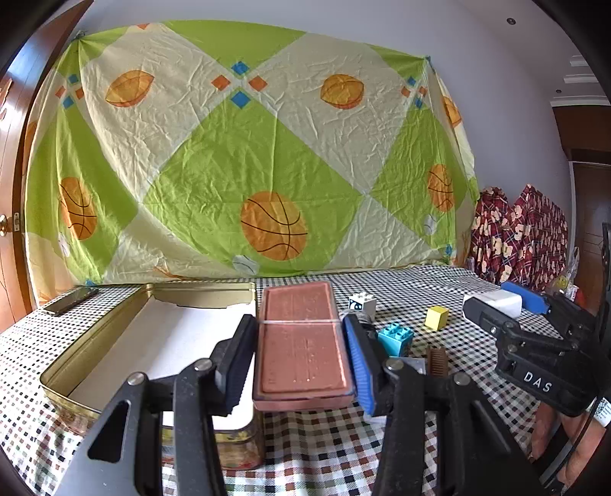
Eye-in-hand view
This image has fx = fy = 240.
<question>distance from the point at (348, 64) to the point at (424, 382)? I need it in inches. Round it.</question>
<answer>My estimate is 29 inches.</answer>
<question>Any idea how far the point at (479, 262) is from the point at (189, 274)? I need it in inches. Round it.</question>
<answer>Close to 38 inches.</answer>
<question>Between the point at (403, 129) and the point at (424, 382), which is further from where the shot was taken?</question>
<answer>The point at (403, 129) is the more distant one.</answer>
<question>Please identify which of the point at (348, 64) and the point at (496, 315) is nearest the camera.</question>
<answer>The point at (496, 315) is the nearer one.</answer>
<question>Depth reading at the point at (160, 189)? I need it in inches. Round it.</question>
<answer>Around 17 inches.</answer>
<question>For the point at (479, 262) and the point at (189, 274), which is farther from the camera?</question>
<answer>The point at (479, 262) is further away.</answer>
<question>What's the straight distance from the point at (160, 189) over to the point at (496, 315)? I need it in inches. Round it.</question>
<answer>About 23 inches, straight-line.</answer>
